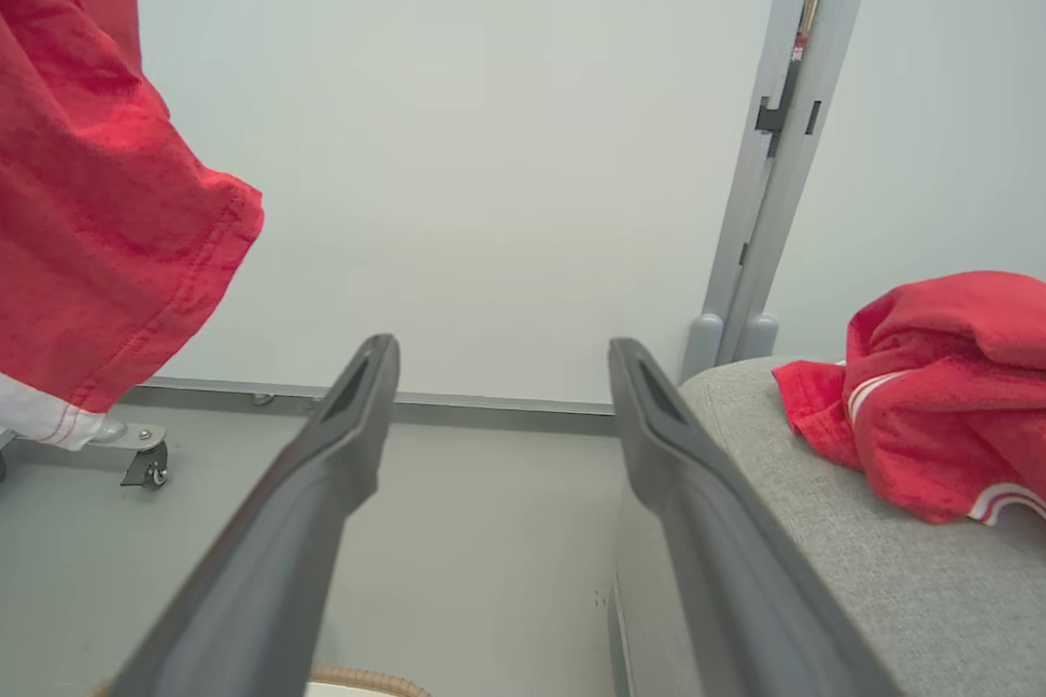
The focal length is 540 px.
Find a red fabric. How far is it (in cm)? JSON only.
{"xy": [1007, 404], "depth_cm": 24.2}
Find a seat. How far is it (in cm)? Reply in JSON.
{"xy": [988, 617], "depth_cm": 23.0}
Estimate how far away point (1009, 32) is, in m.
0.507
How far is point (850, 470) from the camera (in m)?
0.310
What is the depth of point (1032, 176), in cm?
56.7
